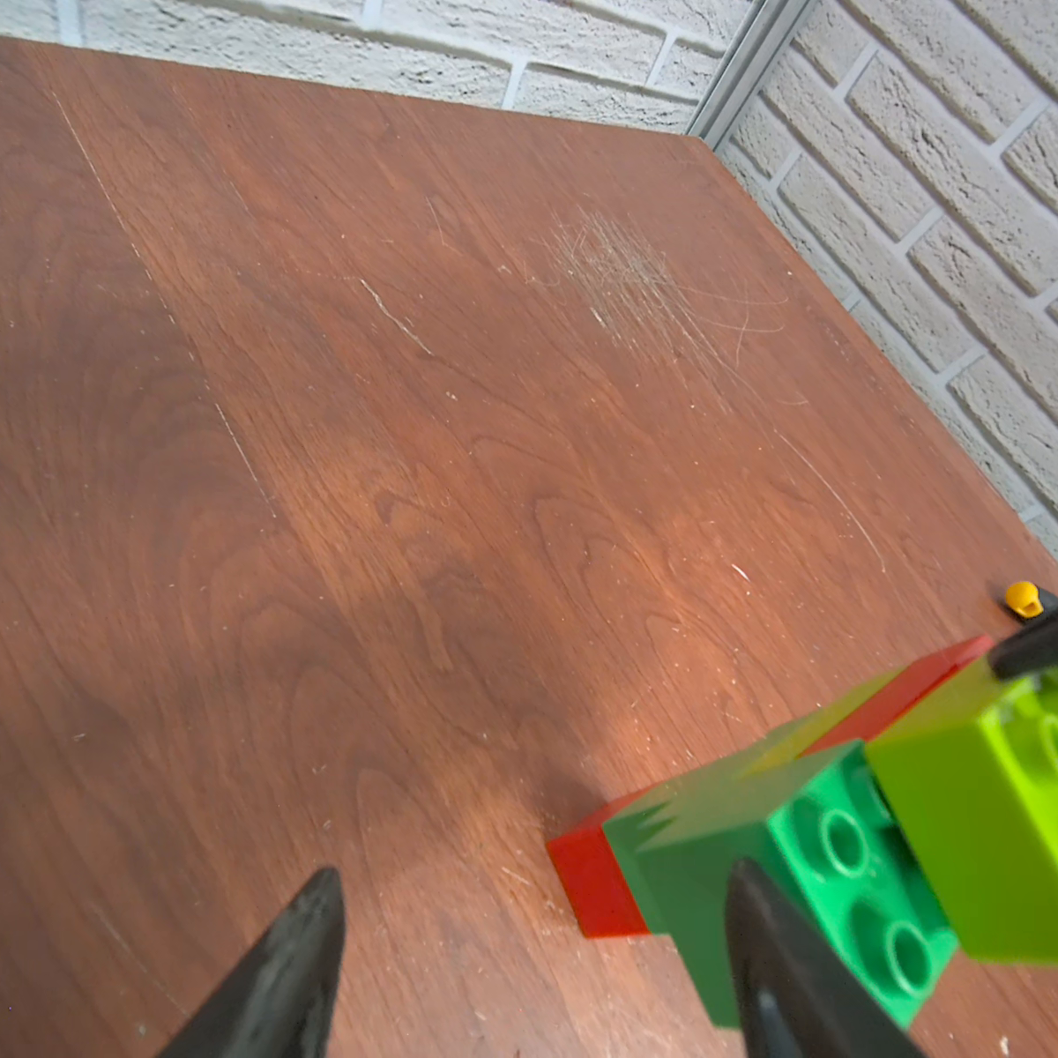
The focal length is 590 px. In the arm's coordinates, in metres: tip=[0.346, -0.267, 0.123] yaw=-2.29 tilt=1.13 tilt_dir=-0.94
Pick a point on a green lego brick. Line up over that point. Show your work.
Green lego brick: pixel (1033, 784)
Going straight down, the gripper lands at: (391, 931)
Offset right in the picture: about 0.060 m
Offset up in the picture: about 0.010 m
Picture right, in the arm's axes = (cos(yaw), sin(yaw)) = (cos(-2.29), sin(-2.29)) = (-0.659, -0.752)
Picture up, in the arm's axes = (-sin(yaw), cos(yaw)) = (0.752, -0.659)
Move = offset right * picture right + offset up * picture up = 0.060 * (-0.659, -0.752) + 0.010 * (0.752, -0.659) = (-0.032, -0.052) m
New position = tip + move = (0.346, -0.267) + (-0.032, -0.052) = (0.314, -0.319) m
Distance to move = sqrt((-0.032)^2 + (-0.052)^2) = 0.061 m
Lined up already (within 0.02 m)? 0.061 >= 0.02, so no
